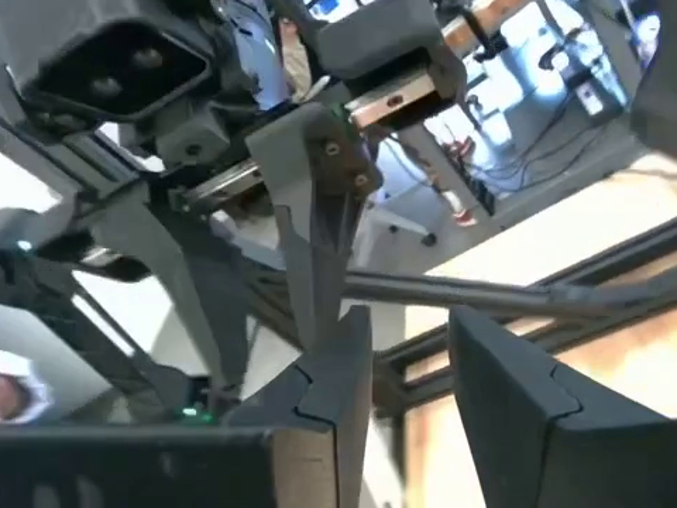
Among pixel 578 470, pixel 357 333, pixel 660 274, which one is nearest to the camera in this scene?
pixel 578 470

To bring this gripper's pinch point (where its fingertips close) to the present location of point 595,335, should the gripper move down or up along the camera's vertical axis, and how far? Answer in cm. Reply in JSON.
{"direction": "down", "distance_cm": 5.3}

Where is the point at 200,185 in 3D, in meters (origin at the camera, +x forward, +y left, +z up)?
(0.191, 0.055, 0.028)

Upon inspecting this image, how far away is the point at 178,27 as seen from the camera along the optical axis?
14.4 cm

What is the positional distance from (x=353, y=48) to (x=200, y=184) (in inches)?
3.34

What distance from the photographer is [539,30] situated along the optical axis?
1.909 m

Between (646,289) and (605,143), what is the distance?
1.167 metres

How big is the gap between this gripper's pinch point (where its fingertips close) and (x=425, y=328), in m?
0.424

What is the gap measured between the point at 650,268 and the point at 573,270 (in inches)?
2.51

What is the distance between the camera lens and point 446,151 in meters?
1.394

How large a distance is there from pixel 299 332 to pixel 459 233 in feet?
5.034

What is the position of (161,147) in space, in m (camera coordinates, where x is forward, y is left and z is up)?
(0.176, 0.065, 0.040)

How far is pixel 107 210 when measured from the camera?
0.601ft

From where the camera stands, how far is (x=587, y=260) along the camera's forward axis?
41.2 cm

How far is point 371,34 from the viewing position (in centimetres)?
14.2

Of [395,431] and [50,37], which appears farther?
[395,431]

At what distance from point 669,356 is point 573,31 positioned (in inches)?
71.24

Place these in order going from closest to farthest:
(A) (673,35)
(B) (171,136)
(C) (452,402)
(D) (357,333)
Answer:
1. (D) (357,333)
2. (B) (171,136)
3. (A) (673,35)
4. (C) (452,402)

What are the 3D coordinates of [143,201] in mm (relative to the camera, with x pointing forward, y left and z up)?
(178, 73, 20)

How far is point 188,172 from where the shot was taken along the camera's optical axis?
18.5 cm

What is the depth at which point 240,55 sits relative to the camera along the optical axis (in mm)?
165

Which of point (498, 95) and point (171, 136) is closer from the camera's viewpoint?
point (171, 136)

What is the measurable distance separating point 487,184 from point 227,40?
155.1 centimetres

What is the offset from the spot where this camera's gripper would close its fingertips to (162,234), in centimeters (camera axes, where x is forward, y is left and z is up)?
(6.7, 8.4, 2.5)

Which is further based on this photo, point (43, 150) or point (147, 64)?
point (43, 150)

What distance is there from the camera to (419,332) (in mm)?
519

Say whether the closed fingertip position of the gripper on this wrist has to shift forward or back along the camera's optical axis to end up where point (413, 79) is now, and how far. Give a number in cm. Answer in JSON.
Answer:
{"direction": "forward", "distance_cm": 4.8}
